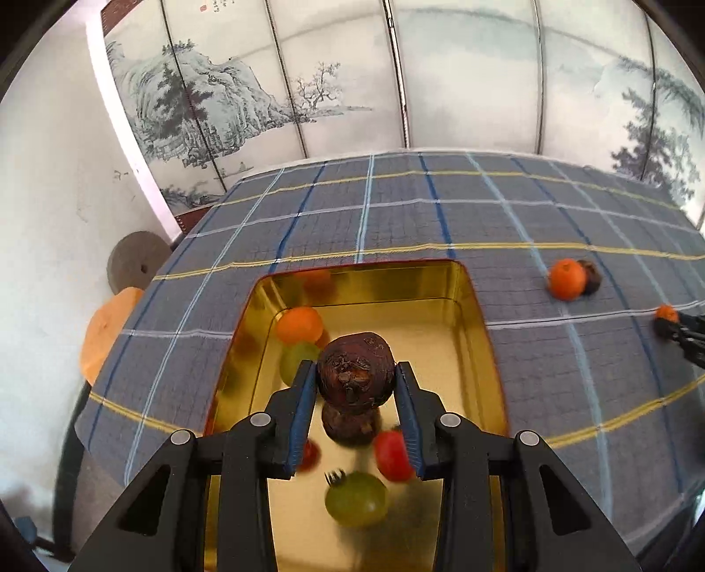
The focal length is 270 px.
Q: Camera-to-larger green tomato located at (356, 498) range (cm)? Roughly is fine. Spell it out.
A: Twelve centimetres
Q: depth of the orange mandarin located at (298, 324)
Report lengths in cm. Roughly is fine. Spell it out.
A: Twenty-one centimetres
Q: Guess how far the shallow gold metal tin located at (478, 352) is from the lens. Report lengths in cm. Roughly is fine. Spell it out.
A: Seventeen centimetres
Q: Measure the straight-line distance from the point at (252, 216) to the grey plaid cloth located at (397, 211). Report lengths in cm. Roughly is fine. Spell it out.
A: Twenty-four centimetres
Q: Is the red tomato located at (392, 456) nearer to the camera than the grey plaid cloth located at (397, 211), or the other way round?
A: The red tomato
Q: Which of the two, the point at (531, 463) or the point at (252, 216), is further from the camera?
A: The point at (252, 216)
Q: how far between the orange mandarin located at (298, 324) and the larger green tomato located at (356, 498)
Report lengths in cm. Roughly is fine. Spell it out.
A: Thirteen centimetres
